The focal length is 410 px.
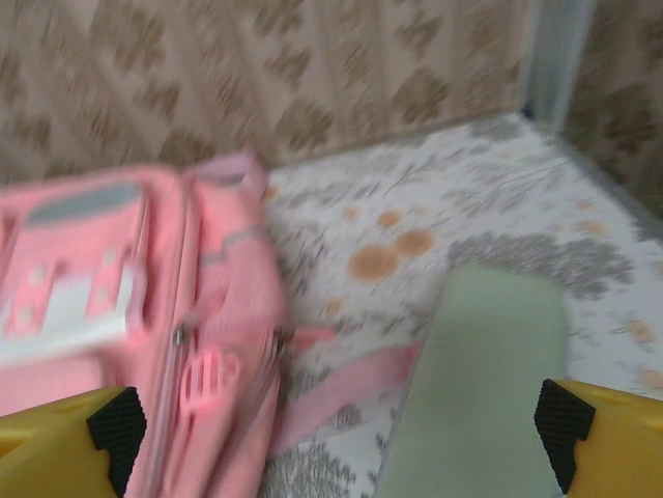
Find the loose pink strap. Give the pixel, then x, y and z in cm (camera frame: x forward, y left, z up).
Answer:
(352, 376), at (27.2, -1.2, -8.6)

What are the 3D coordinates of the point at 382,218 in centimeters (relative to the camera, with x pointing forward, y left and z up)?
(37.5, -4.5, 2.8)

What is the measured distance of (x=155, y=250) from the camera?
317 mm

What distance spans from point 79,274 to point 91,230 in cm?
4.5

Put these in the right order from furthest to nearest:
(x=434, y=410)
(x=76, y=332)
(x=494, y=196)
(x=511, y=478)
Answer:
(x=494, y=196)
(x=76, y=332)
(x=434, y=410)
(x=511, y=478)

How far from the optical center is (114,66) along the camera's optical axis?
394 millimetres

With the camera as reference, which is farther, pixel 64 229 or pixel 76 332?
pixel 64 229

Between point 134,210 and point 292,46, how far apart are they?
0.740 feet

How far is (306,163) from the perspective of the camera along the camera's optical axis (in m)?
0.462

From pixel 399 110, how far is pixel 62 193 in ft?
1.180

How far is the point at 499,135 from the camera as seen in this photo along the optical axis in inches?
17.16

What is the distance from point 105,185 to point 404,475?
13.17 inches

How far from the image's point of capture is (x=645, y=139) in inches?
14.25

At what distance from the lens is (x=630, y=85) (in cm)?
36.5

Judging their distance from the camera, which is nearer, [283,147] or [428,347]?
[428,347]

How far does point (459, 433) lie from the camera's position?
19.8 centimetres

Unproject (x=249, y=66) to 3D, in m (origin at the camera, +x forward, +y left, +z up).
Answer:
(0.414, 0.088, 0.187)

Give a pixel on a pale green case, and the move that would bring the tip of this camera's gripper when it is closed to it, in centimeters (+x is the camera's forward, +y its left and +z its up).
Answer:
(477, 384), offset (11.8, -7.4, -3.5)

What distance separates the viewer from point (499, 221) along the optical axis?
0.348 metres
